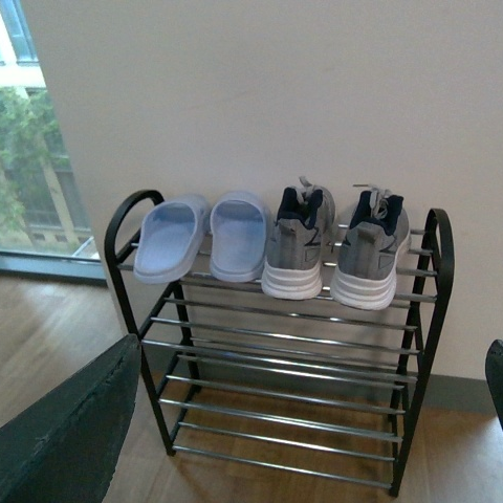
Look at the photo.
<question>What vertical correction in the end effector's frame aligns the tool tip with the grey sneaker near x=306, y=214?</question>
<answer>down: 15.2 cm</answer>
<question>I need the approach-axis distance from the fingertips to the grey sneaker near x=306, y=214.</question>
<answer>41.5 cm</answer>
